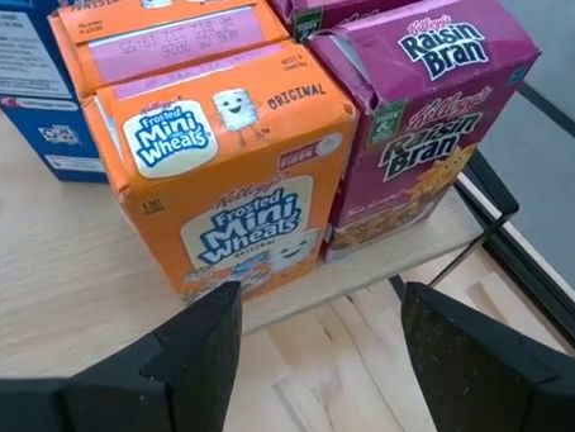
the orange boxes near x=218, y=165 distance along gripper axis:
0.019 metres
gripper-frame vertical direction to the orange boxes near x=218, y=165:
up
